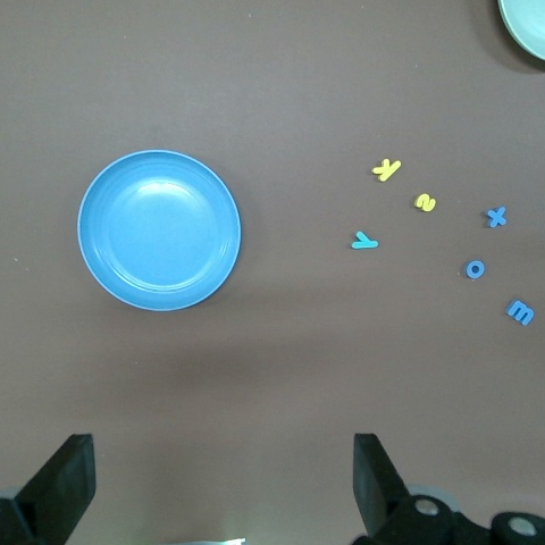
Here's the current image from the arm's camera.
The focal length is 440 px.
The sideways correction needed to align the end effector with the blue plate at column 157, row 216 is 0.11 m to the left.
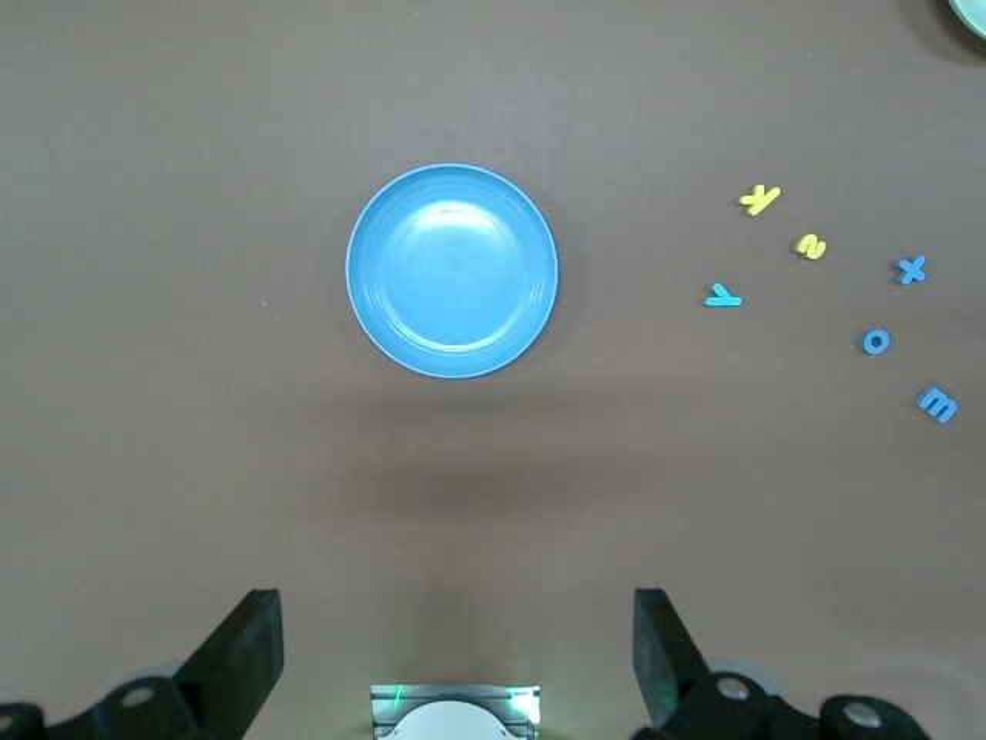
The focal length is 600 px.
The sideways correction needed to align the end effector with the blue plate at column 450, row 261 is 0.04 m to the left.
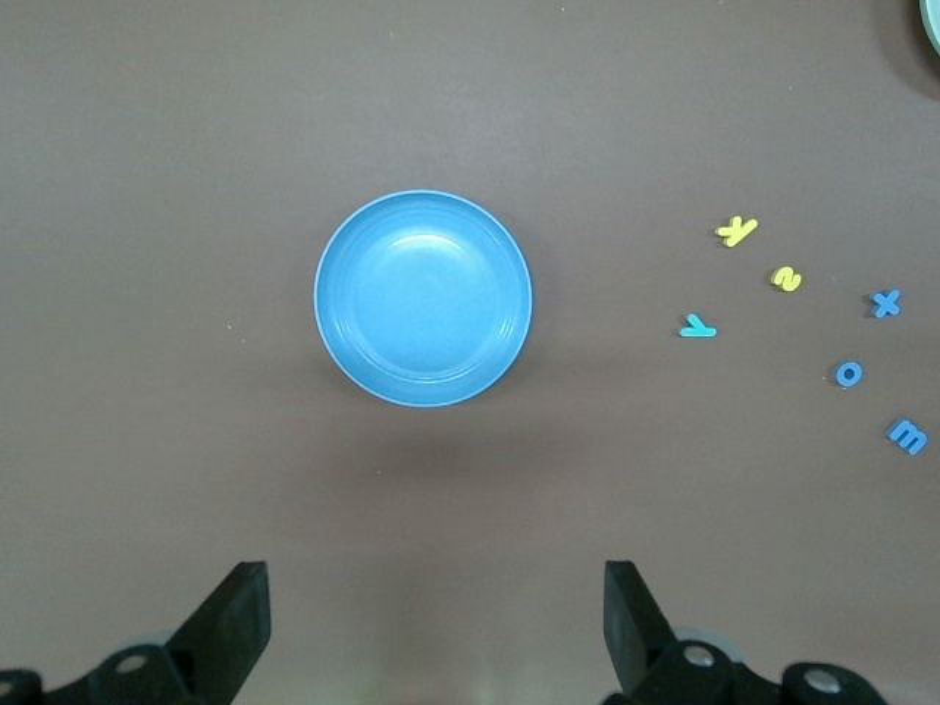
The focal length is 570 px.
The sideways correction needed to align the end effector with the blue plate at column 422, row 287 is 0.04 m to the left.
